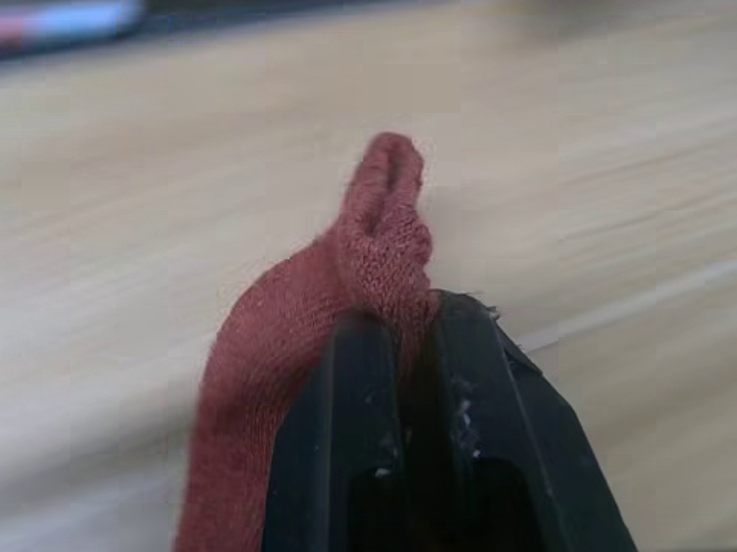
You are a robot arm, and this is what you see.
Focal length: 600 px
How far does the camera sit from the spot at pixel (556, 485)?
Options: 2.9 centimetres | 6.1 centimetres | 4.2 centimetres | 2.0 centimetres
6.1 centimetres
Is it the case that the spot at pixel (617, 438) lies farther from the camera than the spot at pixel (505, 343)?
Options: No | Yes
Yes
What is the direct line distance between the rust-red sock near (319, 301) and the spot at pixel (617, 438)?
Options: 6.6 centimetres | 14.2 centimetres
6.6 centimetres
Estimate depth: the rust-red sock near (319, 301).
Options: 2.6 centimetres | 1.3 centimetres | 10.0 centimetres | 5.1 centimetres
10.0 centimetres
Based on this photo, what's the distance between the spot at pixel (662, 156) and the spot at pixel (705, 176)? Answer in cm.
1.2 centimetres
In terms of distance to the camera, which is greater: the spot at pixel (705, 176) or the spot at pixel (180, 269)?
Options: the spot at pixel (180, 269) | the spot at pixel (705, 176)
the spot at pixel (705, 176)
